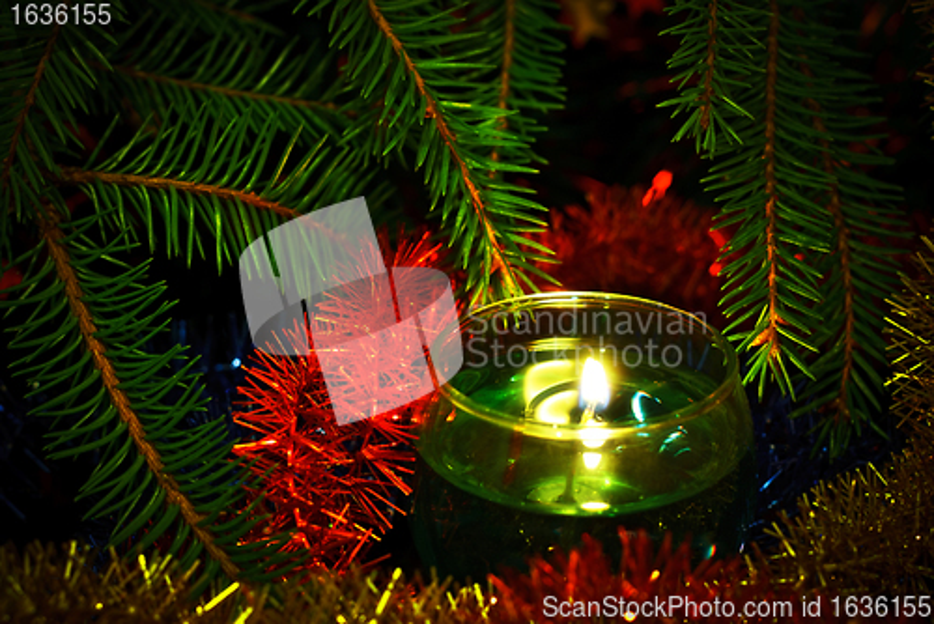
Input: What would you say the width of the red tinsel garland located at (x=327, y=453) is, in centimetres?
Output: approximately 5 cm
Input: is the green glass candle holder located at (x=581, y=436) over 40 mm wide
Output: yes
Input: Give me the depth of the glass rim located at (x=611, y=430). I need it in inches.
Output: approximately 10 in
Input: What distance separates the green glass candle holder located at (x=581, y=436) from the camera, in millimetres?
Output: approximately 258 mm
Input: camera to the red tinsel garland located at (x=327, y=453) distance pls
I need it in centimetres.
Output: approximately 29 cm
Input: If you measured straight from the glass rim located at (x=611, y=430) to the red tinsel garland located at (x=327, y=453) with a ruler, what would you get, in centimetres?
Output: approximately 8 cm
